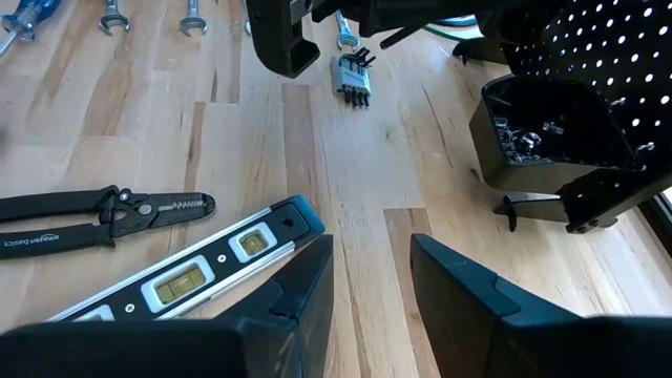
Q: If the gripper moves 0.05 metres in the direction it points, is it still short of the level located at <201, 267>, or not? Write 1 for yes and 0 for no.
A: 1
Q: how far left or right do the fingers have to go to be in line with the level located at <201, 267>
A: Maybe 0.112 metres to the left.
